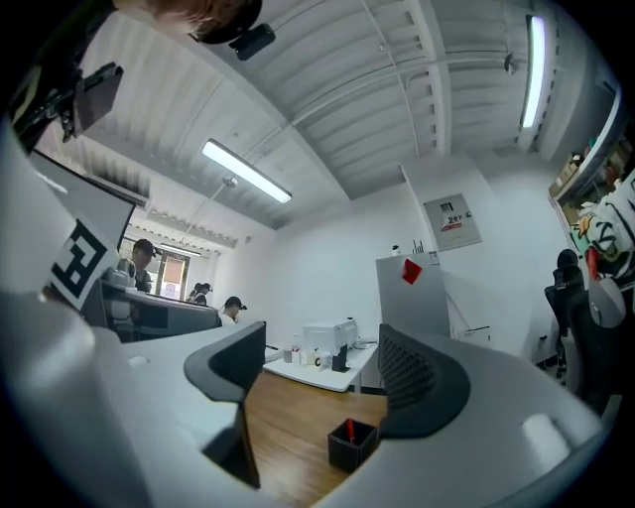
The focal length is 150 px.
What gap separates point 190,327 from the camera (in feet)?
0.34

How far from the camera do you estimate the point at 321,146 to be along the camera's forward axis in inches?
61.44

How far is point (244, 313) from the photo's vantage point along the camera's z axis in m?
2.96

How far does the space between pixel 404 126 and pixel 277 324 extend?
330.9 cm

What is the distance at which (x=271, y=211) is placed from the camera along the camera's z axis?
2.77m

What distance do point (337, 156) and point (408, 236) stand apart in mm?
1312

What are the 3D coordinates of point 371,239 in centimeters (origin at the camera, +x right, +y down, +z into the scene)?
(67.7, -16.2, 185.4)

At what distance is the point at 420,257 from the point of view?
3.370ft

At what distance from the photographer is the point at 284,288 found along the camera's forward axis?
8.125 feet

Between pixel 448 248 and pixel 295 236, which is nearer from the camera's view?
pixel 448 248

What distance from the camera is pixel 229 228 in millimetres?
3309

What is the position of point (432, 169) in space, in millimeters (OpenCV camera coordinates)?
(1358, -997, 1403)

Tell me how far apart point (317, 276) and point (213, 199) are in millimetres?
2087

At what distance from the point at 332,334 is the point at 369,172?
80.58 inches

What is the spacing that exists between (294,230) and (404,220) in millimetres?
1852

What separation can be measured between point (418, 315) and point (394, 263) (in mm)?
426

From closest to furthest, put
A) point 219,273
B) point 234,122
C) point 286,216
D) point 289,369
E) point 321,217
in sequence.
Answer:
point 289,369 → point 234,122 → point 321,217 → point 286,216 → point 219,273

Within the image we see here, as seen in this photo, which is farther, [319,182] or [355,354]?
[319,182]

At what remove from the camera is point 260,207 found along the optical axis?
103.97 inches

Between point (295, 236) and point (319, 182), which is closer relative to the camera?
point (319, 182)

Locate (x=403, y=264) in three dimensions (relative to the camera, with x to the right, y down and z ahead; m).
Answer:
(0.654, 0.095, 1.066)

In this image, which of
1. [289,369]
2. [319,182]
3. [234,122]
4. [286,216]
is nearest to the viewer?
[289,369]

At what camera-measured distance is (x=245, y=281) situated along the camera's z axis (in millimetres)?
3228
